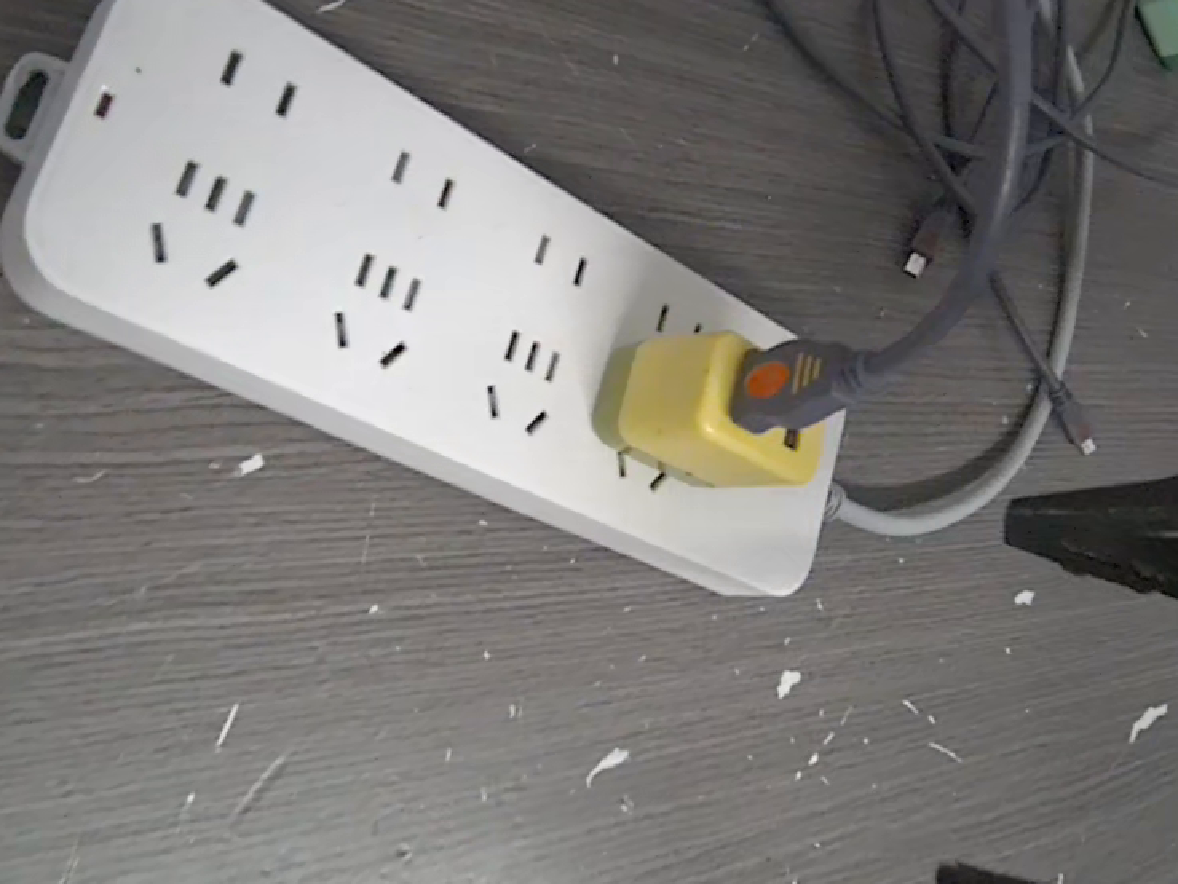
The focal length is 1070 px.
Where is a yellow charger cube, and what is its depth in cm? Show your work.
Location: (668, 386)
Edge pixels: (709, 334), (709, 484)
Size in pixels = 484 - 334 = 150 px
True size: about 3.6 cm
Distance = focal length * true size / size in pixels = 1070 * 3.6 / 150 = 25.7 cm
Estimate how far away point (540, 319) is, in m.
0.268
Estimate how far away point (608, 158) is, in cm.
31.8
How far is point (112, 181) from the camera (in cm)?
21.1
